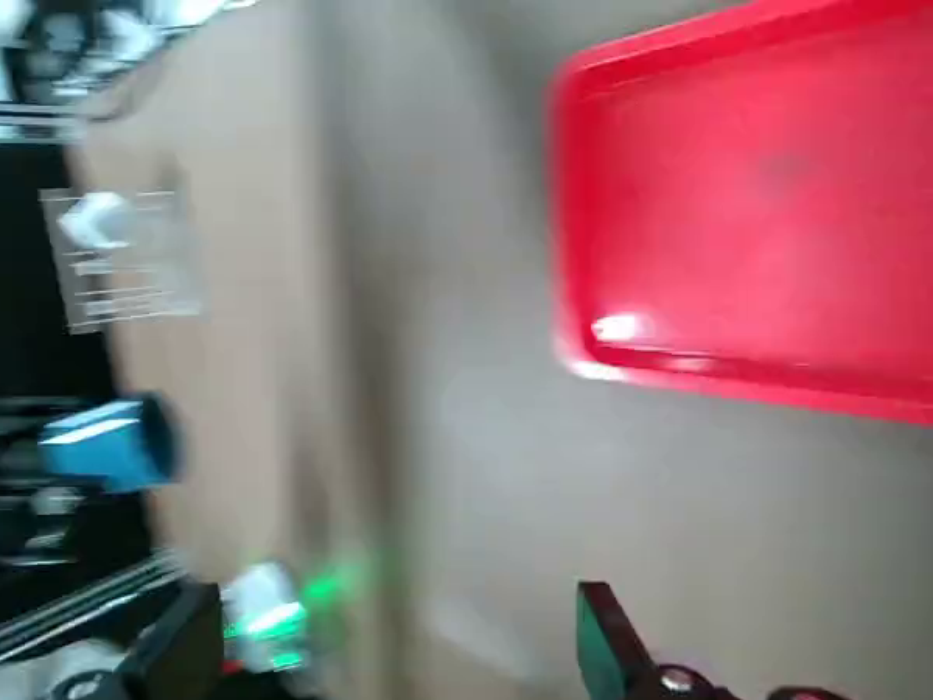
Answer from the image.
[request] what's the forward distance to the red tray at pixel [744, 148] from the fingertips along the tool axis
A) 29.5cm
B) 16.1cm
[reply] A) 29.5cm
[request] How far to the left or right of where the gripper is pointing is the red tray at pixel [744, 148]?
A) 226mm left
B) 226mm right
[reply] B) 226mm right
